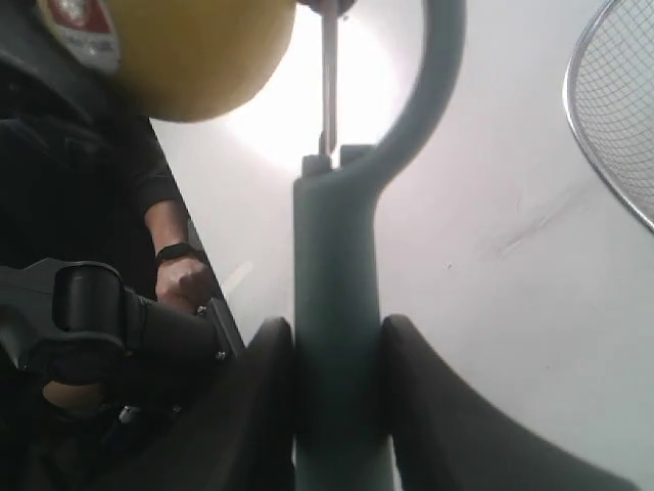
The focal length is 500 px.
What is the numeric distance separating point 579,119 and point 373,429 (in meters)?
0.258

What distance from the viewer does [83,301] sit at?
40.0cm

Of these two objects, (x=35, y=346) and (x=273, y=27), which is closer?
(x=273, y=27)

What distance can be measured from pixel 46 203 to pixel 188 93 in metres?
0.723

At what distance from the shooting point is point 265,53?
11.5 centimetres

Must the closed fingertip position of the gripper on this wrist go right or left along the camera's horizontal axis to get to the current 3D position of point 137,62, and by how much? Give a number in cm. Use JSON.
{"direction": "left", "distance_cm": 3.7}

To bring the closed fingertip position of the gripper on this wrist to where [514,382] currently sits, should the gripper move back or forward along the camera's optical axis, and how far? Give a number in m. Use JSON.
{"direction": "forward", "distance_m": 0.180}

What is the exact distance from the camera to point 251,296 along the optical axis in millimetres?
496

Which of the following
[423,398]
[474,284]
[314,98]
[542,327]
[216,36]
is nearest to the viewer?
[423,398]

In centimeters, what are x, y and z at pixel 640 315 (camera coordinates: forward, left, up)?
(27.5, -17.0, -4.9)

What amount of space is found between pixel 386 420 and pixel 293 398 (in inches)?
0.77

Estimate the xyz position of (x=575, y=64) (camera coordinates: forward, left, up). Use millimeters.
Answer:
(308, -152, 96)

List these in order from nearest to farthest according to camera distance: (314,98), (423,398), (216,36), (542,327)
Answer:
(423,398) < (216,36) < (542,327) < (314,98)

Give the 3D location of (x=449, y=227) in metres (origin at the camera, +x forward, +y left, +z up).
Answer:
(0.382, -0.094, -0.003)

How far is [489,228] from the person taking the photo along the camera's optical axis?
359 millimetres

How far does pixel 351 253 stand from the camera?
10.3 centimetres

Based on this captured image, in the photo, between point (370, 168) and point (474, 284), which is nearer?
point (370, 168)

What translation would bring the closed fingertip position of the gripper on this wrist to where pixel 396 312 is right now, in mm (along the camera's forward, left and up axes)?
(257, -54, -34)

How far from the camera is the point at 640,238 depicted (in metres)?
0.293

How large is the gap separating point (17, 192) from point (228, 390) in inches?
29.49

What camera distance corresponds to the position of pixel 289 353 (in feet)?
0.343

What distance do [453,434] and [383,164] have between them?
0.179 ft

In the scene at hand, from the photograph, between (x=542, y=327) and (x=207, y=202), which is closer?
(x=542, y=327)

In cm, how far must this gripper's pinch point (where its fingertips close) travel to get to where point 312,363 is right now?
1.9

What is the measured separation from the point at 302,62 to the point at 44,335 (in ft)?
1.419

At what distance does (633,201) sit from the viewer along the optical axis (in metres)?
0.246

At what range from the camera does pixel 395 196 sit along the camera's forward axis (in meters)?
0.432
